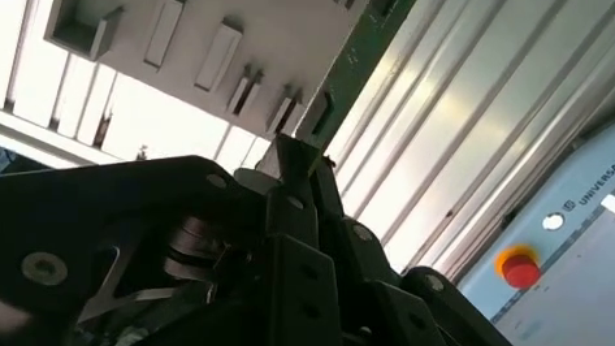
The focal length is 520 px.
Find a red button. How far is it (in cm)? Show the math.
Position in the image: (520, 272)
Opposite edges: (508, 259), (533, 284)
Size in pixels = √((533 − 508)² + (284 − 259)²) = 35 px
Real size ≈ 3.0 cm
Distance = focal length × real size ÷ size in pixels = 520 × 3.0 ÷ 35 = 44.6 cm
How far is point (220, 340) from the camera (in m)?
0.080
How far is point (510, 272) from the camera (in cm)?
44.3
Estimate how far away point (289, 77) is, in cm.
40.7
